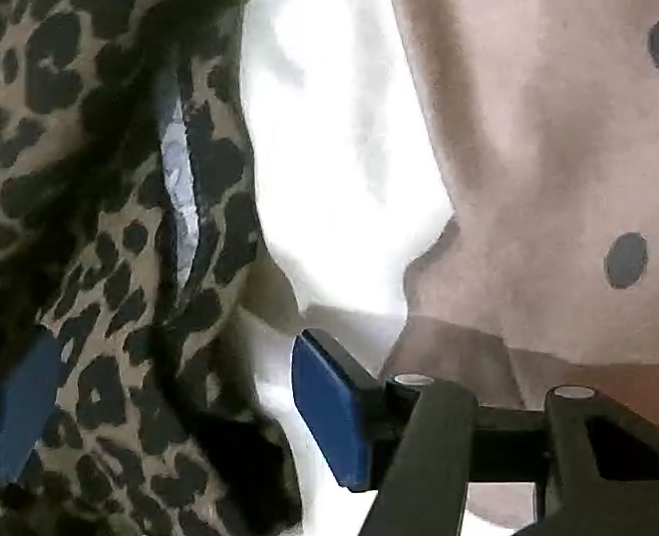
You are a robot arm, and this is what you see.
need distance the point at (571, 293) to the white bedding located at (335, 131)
7.3 centimetres
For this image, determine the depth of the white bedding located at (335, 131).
19.0 centimetres
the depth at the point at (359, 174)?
18.8 centimetres
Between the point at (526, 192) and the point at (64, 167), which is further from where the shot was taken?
the point at (64, 167)
